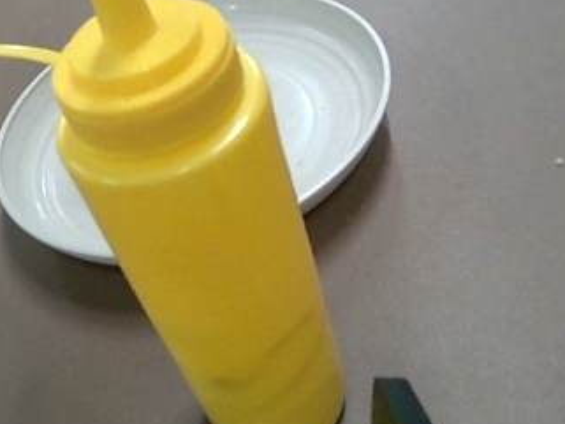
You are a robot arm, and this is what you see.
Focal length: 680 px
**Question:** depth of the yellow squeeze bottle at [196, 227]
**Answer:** approx. 13.8 cm

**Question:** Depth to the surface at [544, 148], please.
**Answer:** approx. 29.7 cm

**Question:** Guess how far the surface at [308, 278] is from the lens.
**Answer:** approx. 17.8 cm

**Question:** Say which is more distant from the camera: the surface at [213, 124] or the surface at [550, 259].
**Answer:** the surface at [550, 259]

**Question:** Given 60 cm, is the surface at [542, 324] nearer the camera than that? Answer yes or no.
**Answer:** yes

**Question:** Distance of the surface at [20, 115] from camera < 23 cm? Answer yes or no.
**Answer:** no

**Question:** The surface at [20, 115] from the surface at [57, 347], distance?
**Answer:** approx. 13.8 cm

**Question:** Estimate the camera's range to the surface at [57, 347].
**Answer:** approx. 27.1 cm

